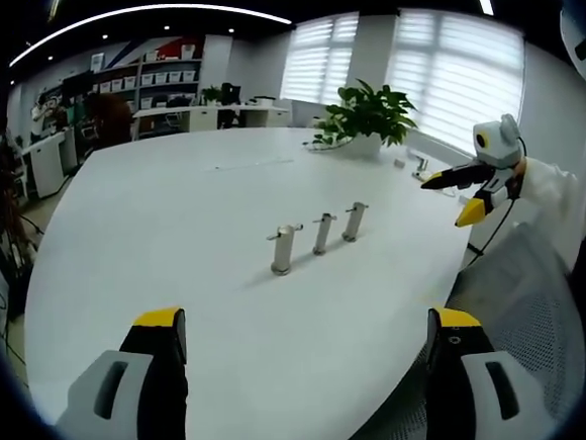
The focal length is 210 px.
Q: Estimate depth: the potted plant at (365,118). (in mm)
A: 798
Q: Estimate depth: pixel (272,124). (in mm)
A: 3055
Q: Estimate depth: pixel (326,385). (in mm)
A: 152
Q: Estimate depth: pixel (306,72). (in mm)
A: 3201
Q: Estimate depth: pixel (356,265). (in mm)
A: 301
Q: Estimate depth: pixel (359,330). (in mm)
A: 209
